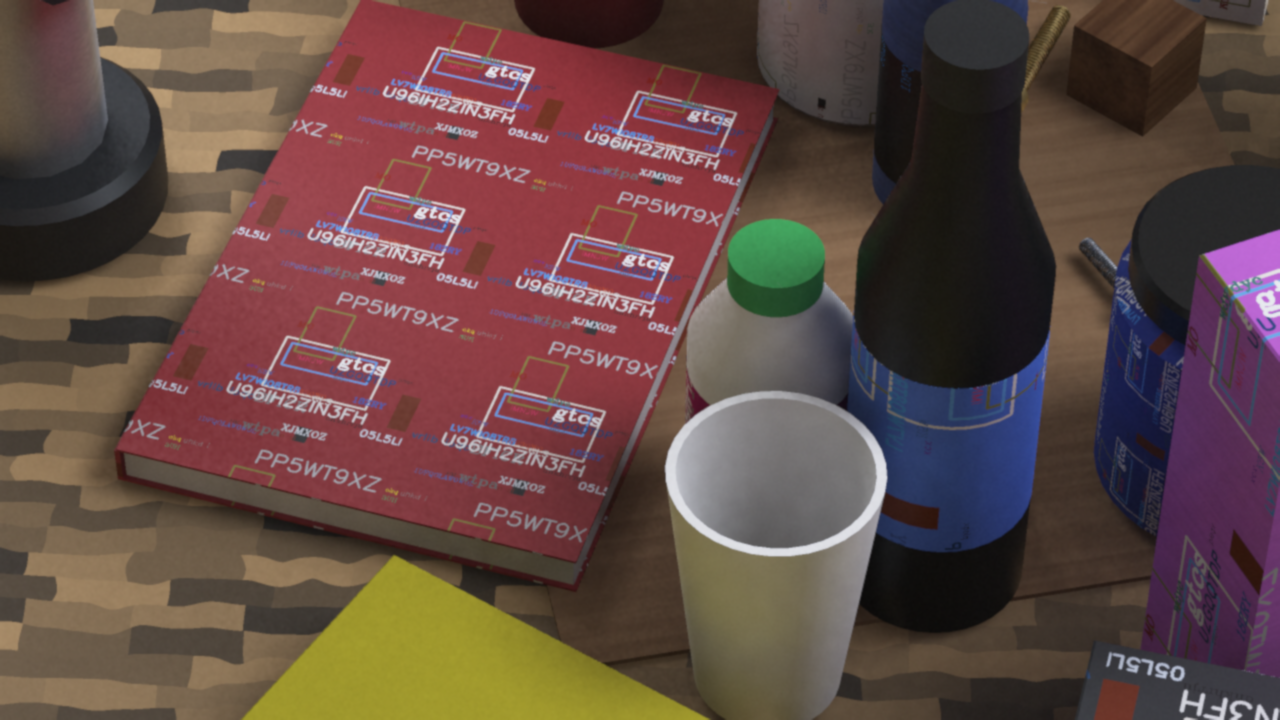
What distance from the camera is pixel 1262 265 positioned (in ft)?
3.772

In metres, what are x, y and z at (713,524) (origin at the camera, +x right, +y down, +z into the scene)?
(0.023, 0.051, 1.264)

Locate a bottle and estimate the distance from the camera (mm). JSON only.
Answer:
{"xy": [955, 335], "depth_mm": 1199}

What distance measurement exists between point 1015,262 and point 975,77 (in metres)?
0.073

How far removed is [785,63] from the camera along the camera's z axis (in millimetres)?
1451

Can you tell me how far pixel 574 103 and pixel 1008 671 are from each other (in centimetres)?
28.4

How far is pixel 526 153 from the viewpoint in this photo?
4.688 feet

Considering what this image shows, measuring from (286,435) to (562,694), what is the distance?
0.157 metres

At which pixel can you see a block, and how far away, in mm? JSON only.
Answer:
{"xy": [1136, 60], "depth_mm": 1437}

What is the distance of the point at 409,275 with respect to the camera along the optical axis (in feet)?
4.552

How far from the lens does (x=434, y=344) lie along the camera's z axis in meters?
1.365

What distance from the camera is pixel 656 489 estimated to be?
1.341m

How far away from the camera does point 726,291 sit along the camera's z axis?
1.258 m

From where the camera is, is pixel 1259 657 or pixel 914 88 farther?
pixel 914 88

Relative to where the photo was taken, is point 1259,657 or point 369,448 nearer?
point 1259,657

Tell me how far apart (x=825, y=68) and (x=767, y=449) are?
229 millimetres

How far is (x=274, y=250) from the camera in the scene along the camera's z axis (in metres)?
1.395

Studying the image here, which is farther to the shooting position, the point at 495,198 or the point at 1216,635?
the point at 495,198

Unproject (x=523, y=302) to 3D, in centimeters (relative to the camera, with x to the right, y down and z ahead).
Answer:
(-4.0, -2.0, 137.9)
